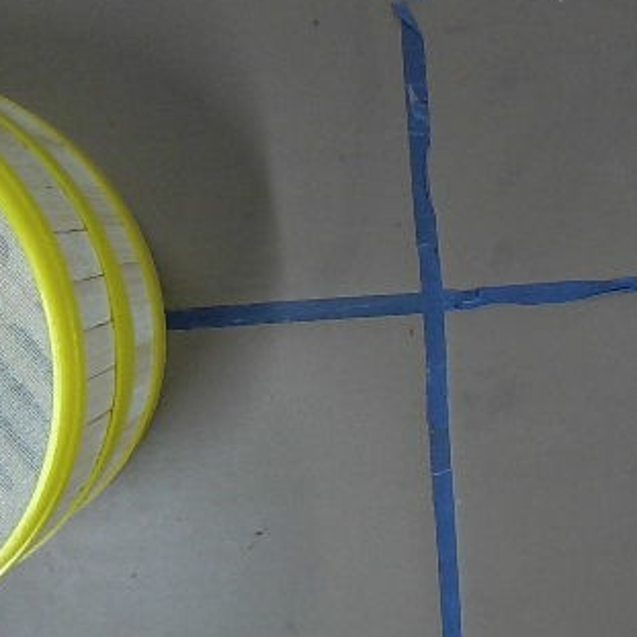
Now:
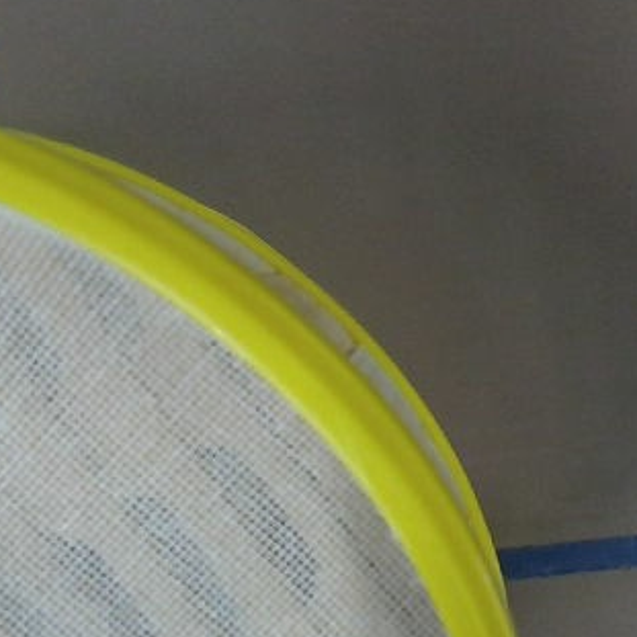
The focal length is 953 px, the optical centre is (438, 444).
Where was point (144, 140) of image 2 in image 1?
out of view
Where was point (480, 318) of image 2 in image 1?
[187, 154]
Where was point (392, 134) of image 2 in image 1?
[126, 32]
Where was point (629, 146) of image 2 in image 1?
[278, 44]
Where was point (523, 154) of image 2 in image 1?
[210, 47]
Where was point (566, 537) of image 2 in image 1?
[247, 300]
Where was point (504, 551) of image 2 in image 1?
[208, 308]
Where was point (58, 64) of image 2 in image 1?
out of view
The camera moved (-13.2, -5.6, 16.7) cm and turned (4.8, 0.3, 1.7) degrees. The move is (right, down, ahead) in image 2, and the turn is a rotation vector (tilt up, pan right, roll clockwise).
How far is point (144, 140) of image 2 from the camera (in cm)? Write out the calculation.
Same point in image 1: out of view, so can't triangulate
Estimated depth ≈ 26.5 cm
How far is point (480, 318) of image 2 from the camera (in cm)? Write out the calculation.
Same point in image 1: (187, 154)
Lens distortion: small
Corrected for the turn = (187, 154) rotated by (-4.8, -0.3, -1.7) degrees = (180, 246)
Parallax in x = 180 − 480 = -300 px
Pixels from centre = 180 − 438 = -258 px
Depth = (focal length × move right − pixels from centre × move ahead) / parallax = (953 × (-13.2) − (-258) × 16.7) / (-300) = (-12579.6 − (-4308.6)) / (-300) = -8271 / (-300) = 27.6 cm
